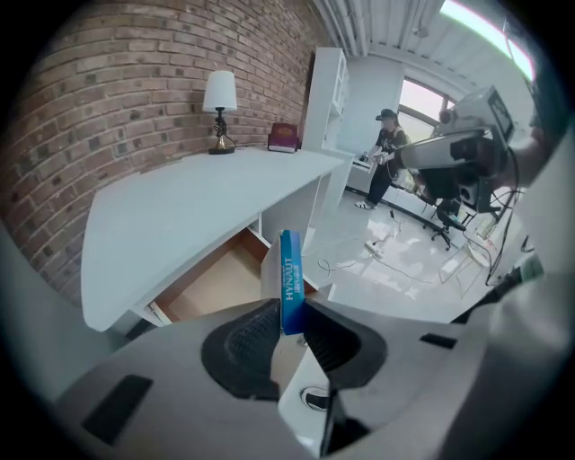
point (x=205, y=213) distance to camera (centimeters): 19
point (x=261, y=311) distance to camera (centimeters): 8
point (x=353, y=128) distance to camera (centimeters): 179
